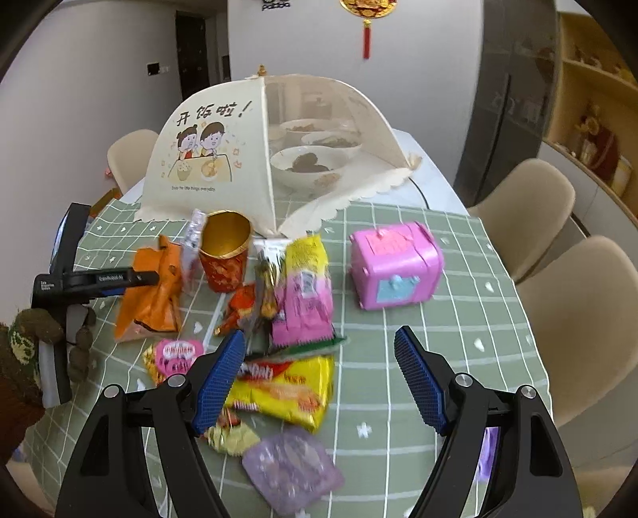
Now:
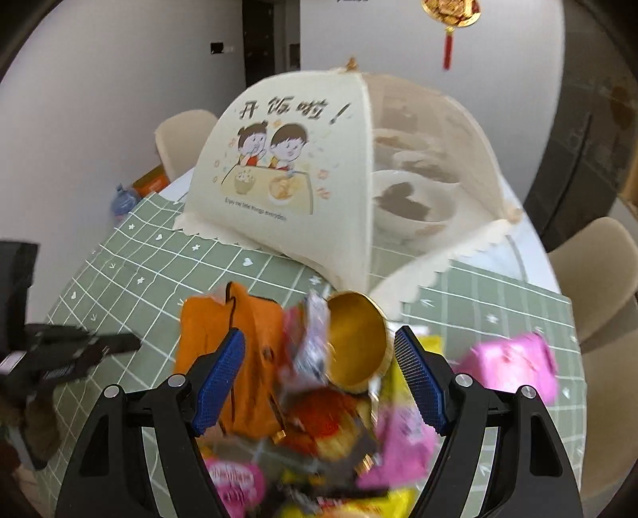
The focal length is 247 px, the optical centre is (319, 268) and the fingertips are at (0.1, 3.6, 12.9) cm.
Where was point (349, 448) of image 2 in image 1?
[259, 309]
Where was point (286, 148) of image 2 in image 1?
[210, 140]
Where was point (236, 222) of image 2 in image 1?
[181, 202]
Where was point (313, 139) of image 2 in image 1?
[228, 130]
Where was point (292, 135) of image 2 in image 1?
[214, 130]
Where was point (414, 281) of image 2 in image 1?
[317, 216]
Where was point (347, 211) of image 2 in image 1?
[254, 172]
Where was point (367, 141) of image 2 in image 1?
[264, 123]
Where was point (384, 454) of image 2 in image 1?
[286, 310]
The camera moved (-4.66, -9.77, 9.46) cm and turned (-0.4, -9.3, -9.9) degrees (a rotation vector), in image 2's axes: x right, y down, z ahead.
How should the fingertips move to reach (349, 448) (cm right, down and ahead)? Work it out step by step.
Match in image 1: (259, 309)
Lens distortion: too large to triangulate
Estimated depth ≈ 13.9 cm
Right of the camera ≈ 2.1 cm
Down from the camera ≈ 12.7 cm
Offset = (right, down, depth) - fingertips = (2.1, 12.7, 13.9) - (0.1, 3.6, 12.9) = (2.0, 9.1, 1.0) cm
Would the fingertips close on that exact spot? no
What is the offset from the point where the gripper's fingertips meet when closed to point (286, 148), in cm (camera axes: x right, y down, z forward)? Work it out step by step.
Match in image 1: (210, 140)
Lens distortion: too large to triangulate
Estimated depth ≈ 28.7 cm
Right of the camera ≈ -4.3 cm
Down from the camera ≈ -15.2 cm
Offset = (right, down, depth) - fingertips = (-4.3, -15.2, 28.7) - (0.1, 3.6, 12.9) = (-4.4, -18.8, 15.8) cm
Would the fingertips close on that exact spot? no
